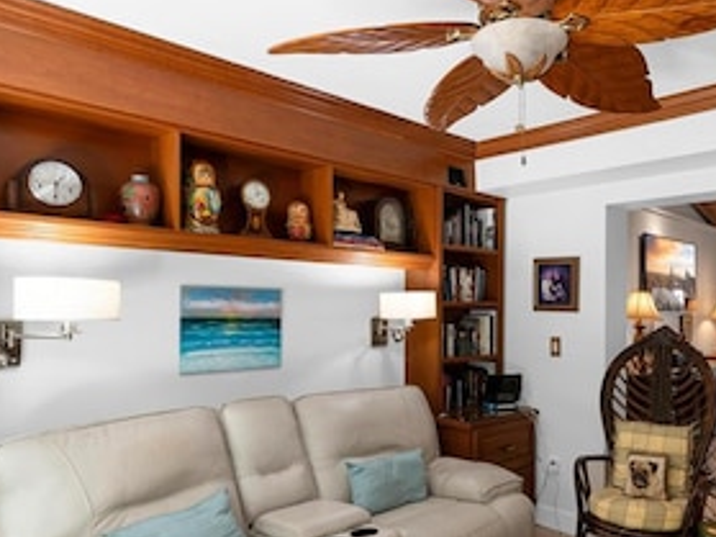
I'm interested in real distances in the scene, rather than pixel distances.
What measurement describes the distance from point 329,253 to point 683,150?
193cm

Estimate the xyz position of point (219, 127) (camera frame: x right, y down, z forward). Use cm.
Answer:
(-58, -61, 309)

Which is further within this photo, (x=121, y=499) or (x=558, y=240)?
(x=558, y=240)

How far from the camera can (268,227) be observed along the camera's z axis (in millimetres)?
3567

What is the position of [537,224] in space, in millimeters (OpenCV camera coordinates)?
(1266, -288, 4133)

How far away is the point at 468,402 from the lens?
13.3 feet

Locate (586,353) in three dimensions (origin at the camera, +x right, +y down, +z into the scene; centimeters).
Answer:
(151, 55, 375)

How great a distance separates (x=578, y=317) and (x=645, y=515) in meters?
1.46

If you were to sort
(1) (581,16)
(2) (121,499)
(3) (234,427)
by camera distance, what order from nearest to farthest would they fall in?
(1) (581,16) → (2) (121,499) → (3) (234,427)

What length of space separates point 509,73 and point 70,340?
2.15 m

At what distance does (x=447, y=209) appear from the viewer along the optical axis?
421 centimetres

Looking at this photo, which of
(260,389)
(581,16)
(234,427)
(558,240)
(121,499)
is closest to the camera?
(581,16)

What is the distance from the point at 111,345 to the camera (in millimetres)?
2977

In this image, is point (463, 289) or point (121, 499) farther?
point (463, 289)

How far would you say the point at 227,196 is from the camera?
136 inches

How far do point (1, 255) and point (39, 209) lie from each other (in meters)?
0.23

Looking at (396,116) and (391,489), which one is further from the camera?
(396,116)

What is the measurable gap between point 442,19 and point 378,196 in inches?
64.8

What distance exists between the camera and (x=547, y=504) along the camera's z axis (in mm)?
3877

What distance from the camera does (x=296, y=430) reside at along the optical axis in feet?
9.78

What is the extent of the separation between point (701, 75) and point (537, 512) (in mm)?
2856

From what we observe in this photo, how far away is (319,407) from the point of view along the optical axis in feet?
10.1

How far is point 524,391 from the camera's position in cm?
408
